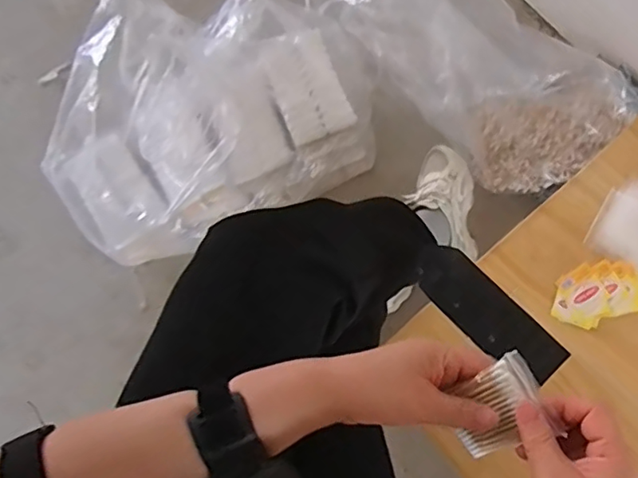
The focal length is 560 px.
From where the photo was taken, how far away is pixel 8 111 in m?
1.320

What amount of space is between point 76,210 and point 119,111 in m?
0.208

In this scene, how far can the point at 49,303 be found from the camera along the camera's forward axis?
1.187 meters

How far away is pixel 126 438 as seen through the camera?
0.375 metres

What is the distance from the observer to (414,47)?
1051 mm

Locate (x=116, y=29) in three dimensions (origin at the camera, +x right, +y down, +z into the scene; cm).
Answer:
(-33.7, -36.1, 104.1)

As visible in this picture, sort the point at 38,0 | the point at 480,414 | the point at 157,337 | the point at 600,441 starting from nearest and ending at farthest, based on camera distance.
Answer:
the point at 600,441, the point at 480,414, the point at 157,337, the point at 38,0

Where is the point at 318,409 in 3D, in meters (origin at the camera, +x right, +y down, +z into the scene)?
(0.002, 0.116, 0.388)

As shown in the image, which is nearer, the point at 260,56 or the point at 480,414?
the point at 480,414

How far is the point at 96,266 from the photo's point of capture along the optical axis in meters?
1.188

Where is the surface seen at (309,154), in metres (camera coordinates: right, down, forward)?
(-0.009, -0.149, 1.002)

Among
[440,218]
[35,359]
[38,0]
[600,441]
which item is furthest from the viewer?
[38,0]

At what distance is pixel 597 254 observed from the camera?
1.786 feet

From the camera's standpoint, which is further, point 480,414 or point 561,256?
point 561,256

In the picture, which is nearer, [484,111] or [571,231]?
[571,231]

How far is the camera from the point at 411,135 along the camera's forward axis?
45.60 inches

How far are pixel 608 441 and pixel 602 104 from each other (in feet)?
2.788

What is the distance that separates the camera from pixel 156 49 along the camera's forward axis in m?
1.005

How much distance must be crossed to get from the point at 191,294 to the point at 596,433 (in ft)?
1.181

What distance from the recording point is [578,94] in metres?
1.009

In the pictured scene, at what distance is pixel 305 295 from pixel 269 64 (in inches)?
23.17

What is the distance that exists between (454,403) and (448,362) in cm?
2.9

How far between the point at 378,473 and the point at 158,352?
0.282 meters
